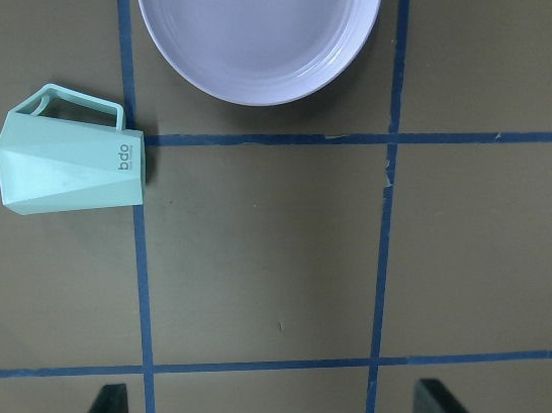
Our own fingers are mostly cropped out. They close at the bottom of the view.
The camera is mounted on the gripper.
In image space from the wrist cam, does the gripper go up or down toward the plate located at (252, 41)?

up

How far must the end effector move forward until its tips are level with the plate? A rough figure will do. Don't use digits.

twenty-seven centimetres

